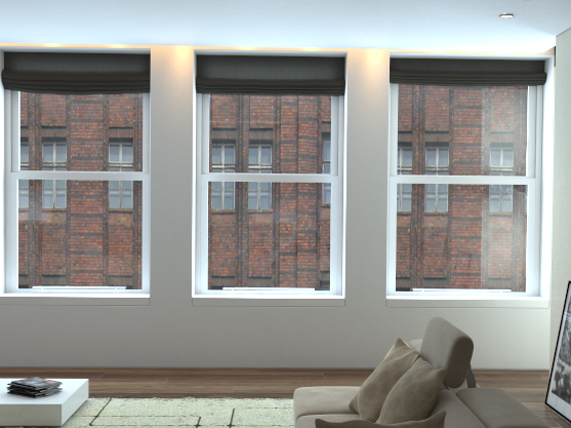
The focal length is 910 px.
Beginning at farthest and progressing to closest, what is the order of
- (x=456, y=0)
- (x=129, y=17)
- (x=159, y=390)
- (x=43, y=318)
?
(x=43, y=318), (x=159, y=390), (x=129, y=17), (x=456, y=0)

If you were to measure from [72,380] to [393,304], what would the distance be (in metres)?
3.12

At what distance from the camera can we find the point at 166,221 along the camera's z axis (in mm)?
8575

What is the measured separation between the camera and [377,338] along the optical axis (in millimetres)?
8617

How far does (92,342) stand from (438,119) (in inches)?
156

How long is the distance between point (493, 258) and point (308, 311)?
1941mm

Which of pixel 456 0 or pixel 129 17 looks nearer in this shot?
pixel 456 0

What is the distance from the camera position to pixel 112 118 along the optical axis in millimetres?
8928

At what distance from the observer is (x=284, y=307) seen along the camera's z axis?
860 centimetres

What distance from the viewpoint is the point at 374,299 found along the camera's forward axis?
8.61m

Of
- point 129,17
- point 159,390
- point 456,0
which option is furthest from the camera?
point 159,390

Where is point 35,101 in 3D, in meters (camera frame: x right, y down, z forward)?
(-2.43, -1.09, 8.92)

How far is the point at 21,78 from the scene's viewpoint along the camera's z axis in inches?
344

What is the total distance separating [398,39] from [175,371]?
3.63m

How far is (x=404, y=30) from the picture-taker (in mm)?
7448

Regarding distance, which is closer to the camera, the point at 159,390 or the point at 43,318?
the point at 159,390

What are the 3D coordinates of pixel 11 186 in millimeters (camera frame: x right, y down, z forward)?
(-2650, -266, 8882)

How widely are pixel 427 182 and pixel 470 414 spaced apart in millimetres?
5259

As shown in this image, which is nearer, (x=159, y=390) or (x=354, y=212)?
(x=159, y=390)

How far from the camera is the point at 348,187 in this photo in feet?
28.2

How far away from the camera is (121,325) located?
8588 millimetres

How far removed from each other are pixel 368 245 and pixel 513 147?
180 centimetres

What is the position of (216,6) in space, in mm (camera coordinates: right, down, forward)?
(-498, -1504, 6658)
